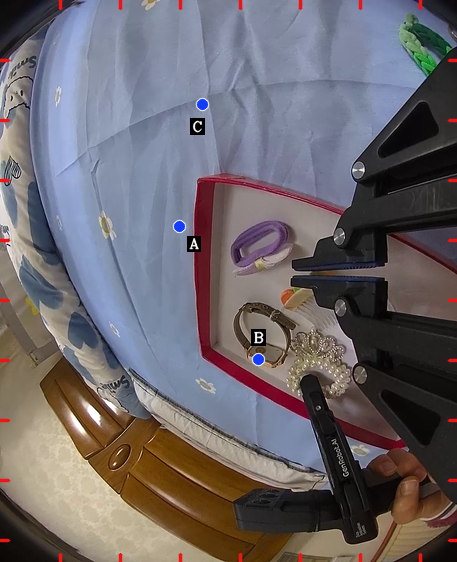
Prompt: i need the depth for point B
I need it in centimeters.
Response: Approx. 19.4 cm.

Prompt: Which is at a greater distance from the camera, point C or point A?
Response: Point A.

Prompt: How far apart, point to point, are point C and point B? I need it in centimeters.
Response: Approx. 22.0 cm.

